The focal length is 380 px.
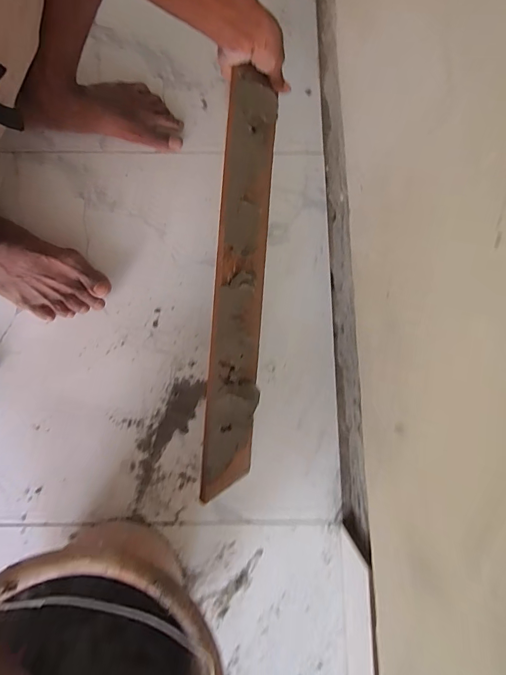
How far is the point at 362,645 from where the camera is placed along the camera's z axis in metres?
0.543

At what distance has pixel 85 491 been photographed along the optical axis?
0.533 m

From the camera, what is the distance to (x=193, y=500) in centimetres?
54.7

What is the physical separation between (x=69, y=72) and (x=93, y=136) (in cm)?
10.0

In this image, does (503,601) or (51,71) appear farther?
(51,71)

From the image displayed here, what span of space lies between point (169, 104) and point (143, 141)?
0.285ft

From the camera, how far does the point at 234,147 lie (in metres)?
0.393

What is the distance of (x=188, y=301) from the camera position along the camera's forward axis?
0.534m

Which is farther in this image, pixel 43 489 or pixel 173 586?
pixel 43 489

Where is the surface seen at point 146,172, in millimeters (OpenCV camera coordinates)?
(-160, -245, 516)

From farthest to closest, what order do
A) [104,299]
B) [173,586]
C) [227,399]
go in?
[104,299], [227,399], [173,586]

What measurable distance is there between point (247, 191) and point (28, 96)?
1.031 feet

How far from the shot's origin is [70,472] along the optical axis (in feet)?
1.748

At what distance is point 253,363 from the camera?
478 millimetres

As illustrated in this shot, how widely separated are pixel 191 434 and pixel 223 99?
485mm

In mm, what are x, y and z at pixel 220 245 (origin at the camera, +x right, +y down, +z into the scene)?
(-39, -106, 418)

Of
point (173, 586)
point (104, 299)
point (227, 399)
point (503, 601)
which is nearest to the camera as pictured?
point (503, 601)

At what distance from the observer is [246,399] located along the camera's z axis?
0.478 metres

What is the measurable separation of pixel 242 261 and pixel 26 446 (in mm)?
376

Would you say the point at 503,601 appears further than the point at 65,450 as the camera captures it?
No

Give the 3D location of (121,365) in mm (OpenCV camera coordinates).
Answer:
(-181, 32, 528)

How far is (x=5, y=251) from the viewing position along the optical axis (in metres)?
0.448

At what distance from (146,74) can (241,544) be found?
2.218 feet
